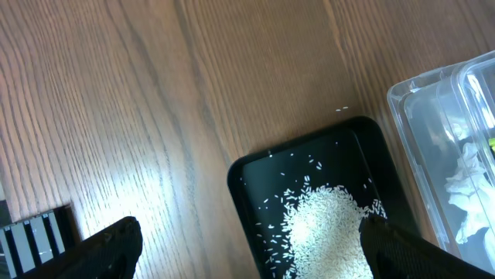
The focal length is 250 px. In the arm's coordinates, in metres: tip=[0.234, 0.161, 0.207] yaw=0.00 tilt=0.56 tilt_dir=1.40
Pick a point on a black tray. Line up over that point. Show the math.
Black tray: at (348, 146)
Where the gripper would land: (229, 183)
Gap right in the picture ≈ 0.152 m
Gap up in the picture ≈ 0.048 m
Picture right, in the arm's axes = (cos(yaw), sin(yaw)) = (cos(0.00), sin(0.00)) = (1.000, 0.000)
Picture up, in the arm's axes = (-sin(yaw), cos(yaw)) = (0.000, 1.000)
Move = gap right × picture right + gap up × picture up = 0.152 × (1.000, 0.000) + 0.048 × (0.000, 1.000) = (0.152, 0.048) m
Target = tip + move = (0.234, 0.161) + (0.152, 0.048) = (0.386, 0.209) m
Length of the move = √(0.152² + 0.048²) = 0.159 m
Lined up before the move (within 0.02 m)? 0.159 ≥ 0.02, so no
